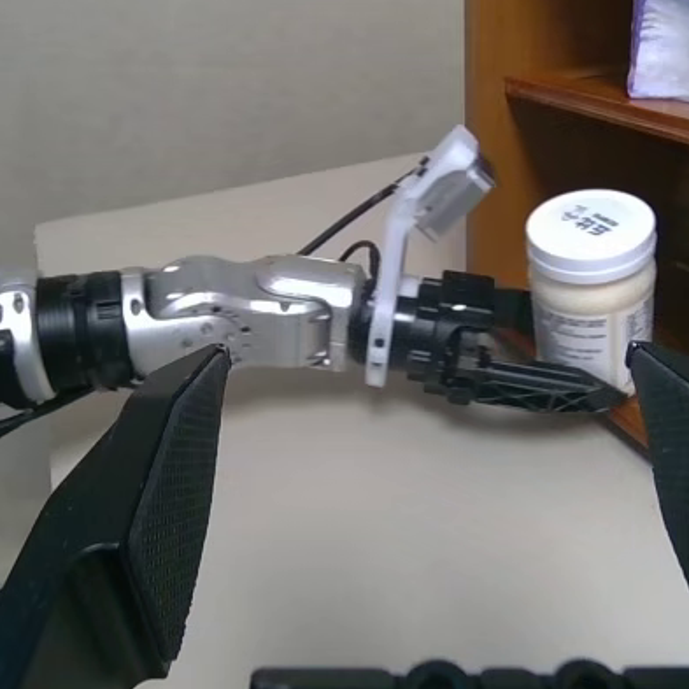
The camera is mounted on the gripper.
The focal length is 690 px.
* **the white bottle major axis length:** 3.4 inches
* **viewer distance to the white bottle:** 12.0 inches
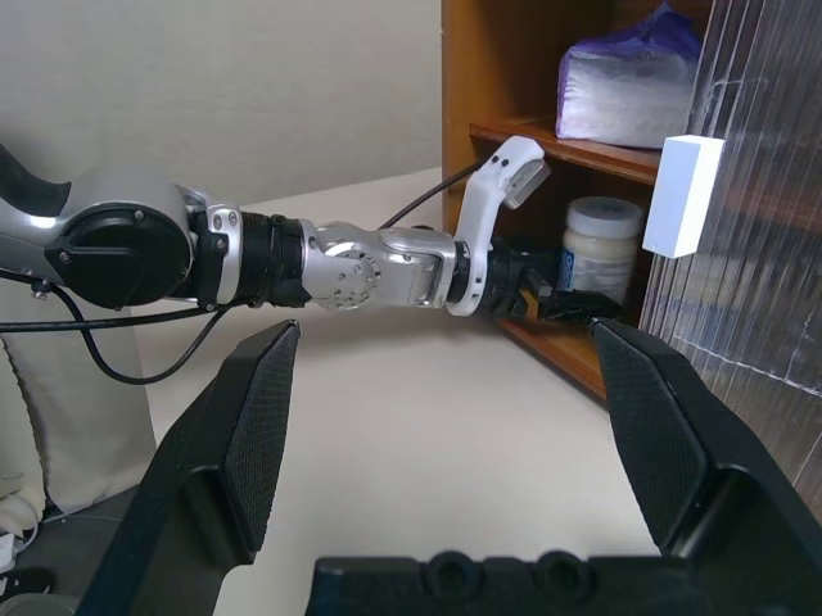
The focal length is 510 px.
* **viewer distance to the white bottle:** 13.1 inches
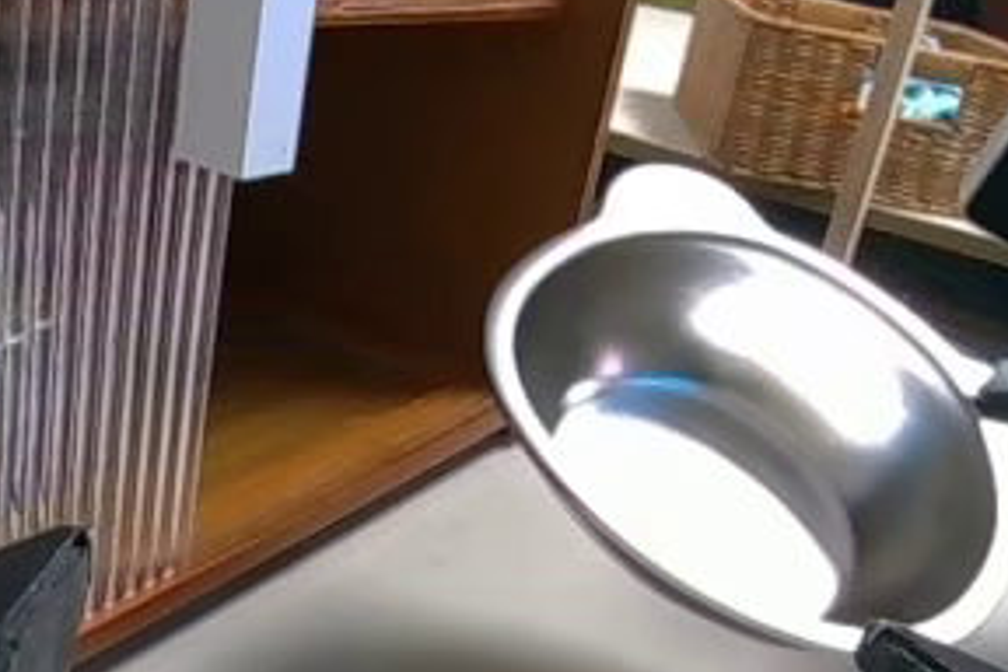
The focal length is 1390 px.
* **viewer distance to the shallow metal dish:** 14.8 inches
